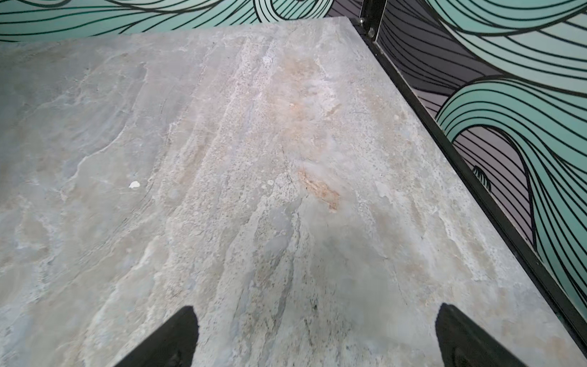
**If you stretched a string from the spot at pixel (77, 0) straight to the spot at pixel (530, 56), how long would it be?**
555 mm

**Report the depth value at the spot at pixel (316, 107).**
293 mm

**What's the camera depth reading for the spot at pixel (276, 221)?**
217 mm

